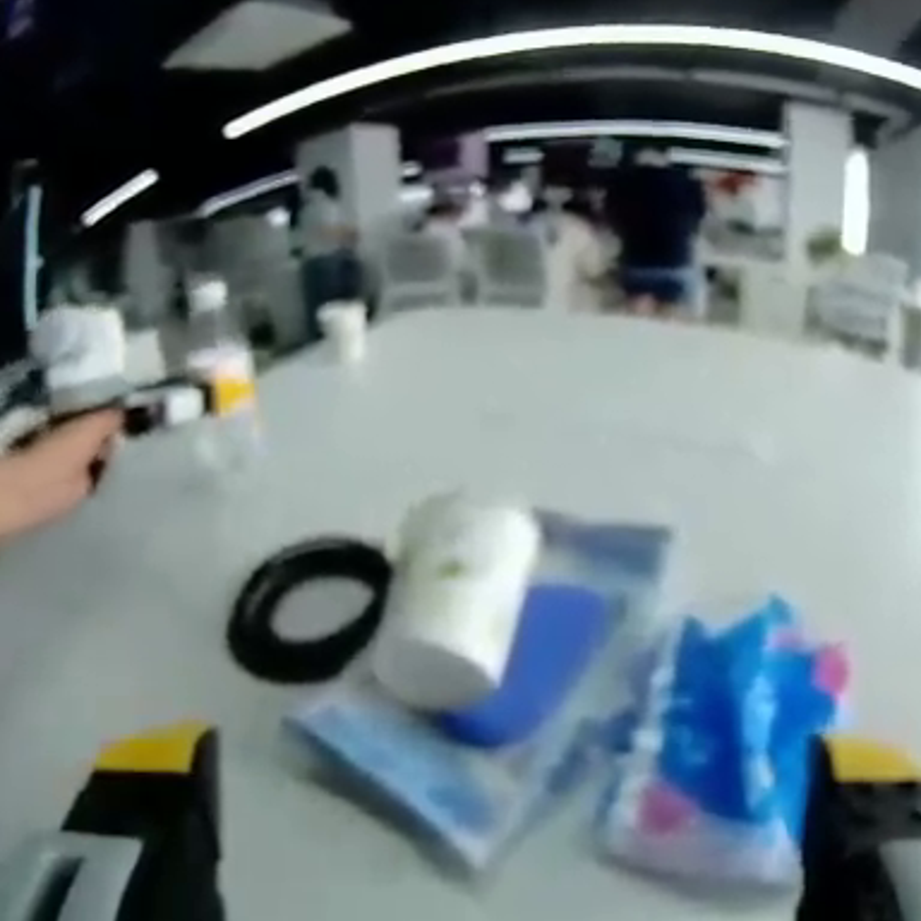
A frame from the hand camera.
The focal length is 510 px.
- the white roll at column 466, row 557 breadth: 0.05 m
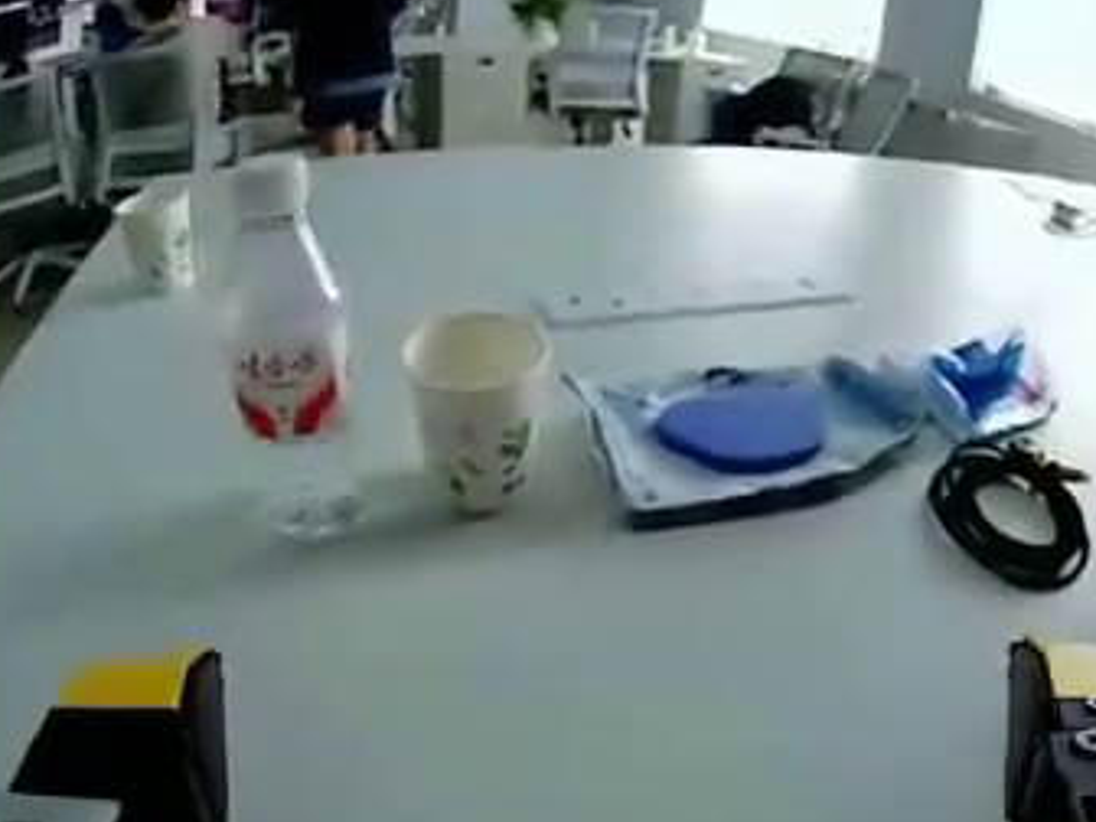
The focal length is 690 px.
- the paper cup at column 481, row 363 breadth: 0.06 m
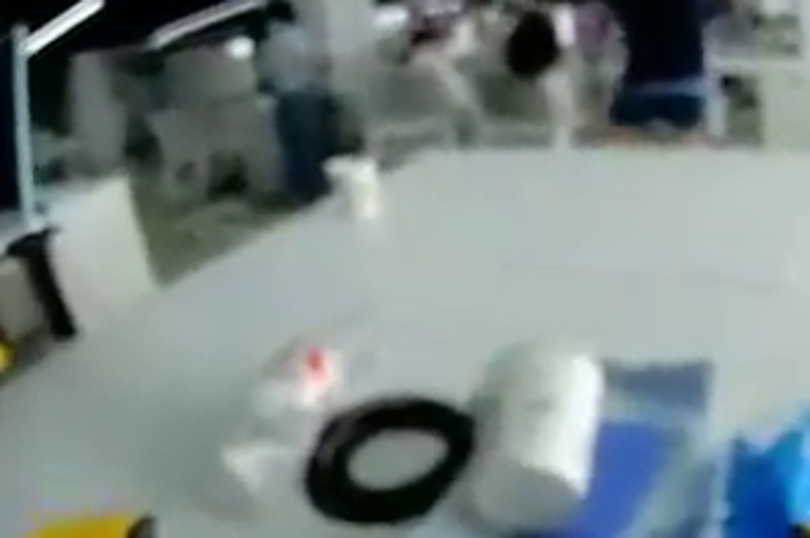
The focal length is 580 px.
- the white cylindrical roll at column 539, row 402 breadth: 0.05 m
